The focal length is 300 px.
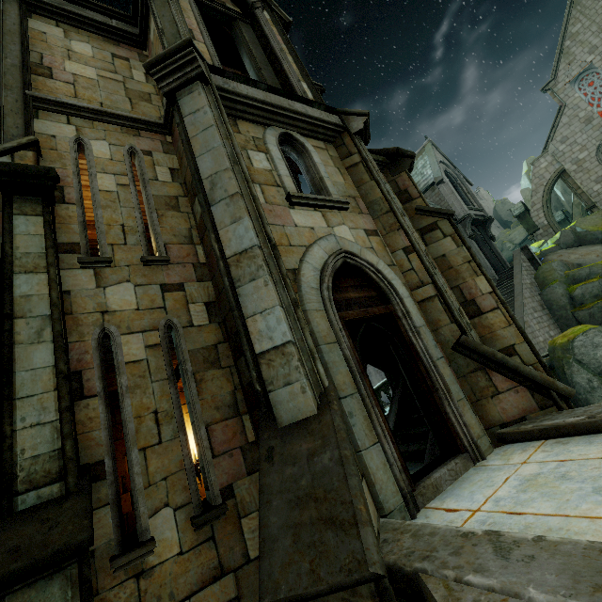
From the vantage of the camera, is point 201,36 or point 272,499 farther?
point 201,36

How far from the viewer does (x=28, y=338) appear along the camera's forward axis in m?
3.84

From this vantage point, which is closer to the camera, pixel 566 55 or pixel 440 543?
pixel 440 543

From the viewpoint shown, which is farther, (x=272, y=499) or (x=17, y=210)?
(x=17, y=210)

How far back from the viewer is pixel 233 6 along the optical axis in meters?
9.81

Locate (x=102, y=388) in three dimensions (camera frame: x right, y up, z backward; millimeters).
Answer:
(-2881, -1260, -4359)

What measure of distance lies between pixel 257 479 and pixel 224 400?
52.7 inches

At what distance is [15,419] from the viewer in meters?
3.43

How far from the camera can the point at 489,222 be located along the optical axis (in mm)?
27422

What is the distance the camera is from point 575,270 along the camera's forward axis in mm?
19812

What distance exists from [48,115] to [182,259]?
4.06 meters

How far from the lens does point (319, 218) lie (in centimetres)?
576

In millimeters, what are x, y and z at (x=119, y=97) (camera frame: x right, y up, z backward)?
(-4420, 4971, -7348)

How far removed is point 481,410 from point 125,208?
7.63 meters

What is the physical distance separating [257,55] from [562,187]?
1964 inches

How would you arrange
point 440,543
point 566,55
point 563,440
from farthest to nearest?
point 566,55 > point 563,440 > point 440,543

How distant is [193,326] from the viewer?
5473 millimetres

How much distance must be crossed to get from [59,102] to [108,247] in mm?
3620

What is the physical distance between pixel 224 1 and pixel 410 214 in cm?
913

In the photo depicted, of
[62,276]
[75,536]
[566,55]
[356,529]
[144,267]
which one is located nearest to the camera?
[356,529]

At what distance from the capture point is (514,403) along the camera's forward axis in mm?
5125

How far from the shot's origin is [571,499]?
9.43ft

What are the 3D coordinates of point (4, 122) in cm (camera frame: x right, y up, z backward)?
(-527, 317, -535)
